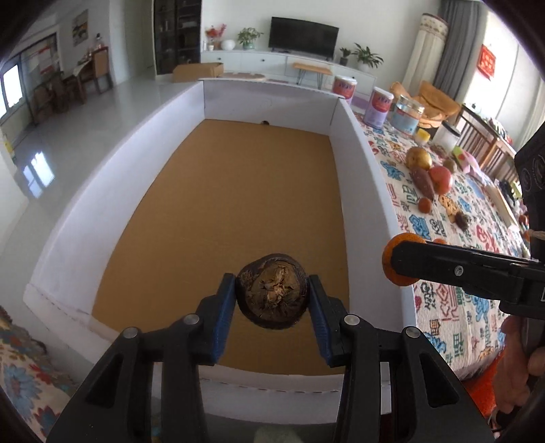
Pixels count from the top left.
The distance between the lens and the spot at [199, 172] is 31.1 cm.
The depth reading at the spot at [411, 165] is 39.3 cm.
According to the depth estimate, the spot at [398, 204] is 32.6 cm from the camera.
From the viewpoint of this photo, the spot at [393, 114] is 51.0 cm away.
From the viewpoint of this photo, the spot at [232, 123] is 41.6 cm away.
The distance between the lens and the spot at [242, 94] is 37.2 cm.
